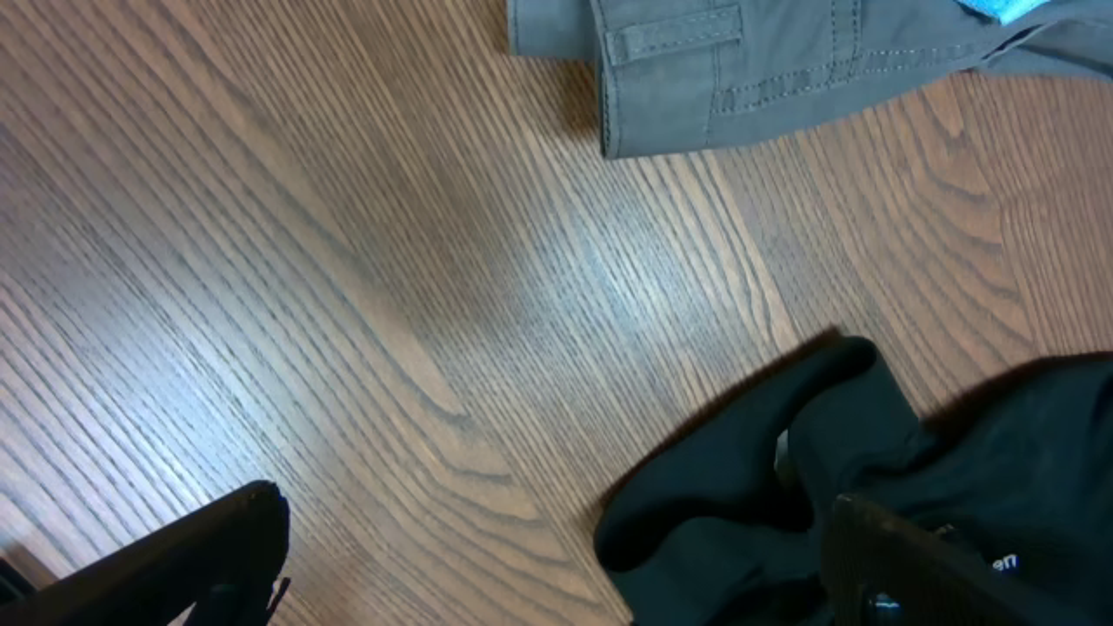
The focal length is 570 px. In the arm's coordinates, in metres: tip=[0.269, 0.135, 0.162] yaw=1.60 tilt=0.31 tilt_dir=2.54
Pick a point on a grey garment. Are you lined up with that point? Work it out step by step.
Grey garment: at (727, 72)
Going straight down, the gripper lands at: (488, 311)
Offset right in the image ≈ 0.078 m
Offset up in the image ≈ 0.094 m
Image right, in the arm's axes = (cos(yaw), sin(yaw)) = (cos(1.60), sin(1.60)) = (-0.029, 1.000)
Image up, in the arm's axes = (-sin(yaw), cos(yaw)) = (-1.000, -0.029)
Move = offset right × image right + offset up × image up = 0.078 × (-0.029, 1.000) + 0.094 × (-1.000, -0.029) = (-0.096, 0.075) m
Target = tip + move = (0.269, 0.135) + (-0.096, 0.075) = (0.173, 0.210) m
Distance to move = √((-0.096)² + 0.075²) = 0.122 m
Lined up (within 0.02 m)? 0.122 ≥ 0.02, so no
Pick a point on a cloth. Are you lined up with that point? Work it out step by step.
Cloth: at (708, 529)
Going straight down, the gripper lands at: (488, 311)
Offset right in the image ≈ 0.106 m
Offset up in the image ≈ -0.110 m
Image right, in the arm's axes = (cos(yaw), sin(yaw)) = (cos(1.60), sin(1.60)) = (-0.029, 1.000)
Image up, in the arm's axes = (-sin(yaw), cos(yaw)) = (-1.000, -0.029)
Move = offset right × image right + offset up × image up = 0.106 × (-0.029, 1.000) + (-0.110) × (-1.000, -0.029) = (0.107, 0.109) m
Target = tip + move = (0.269, 0.135) + (0.107, 0.109) = (0.376, 0.244) m
Distance to move = √(0.107² + 0.109²) = 0.153 m
Lined up (within 0.02 m)? 0.153 ≥ 0.02, so no
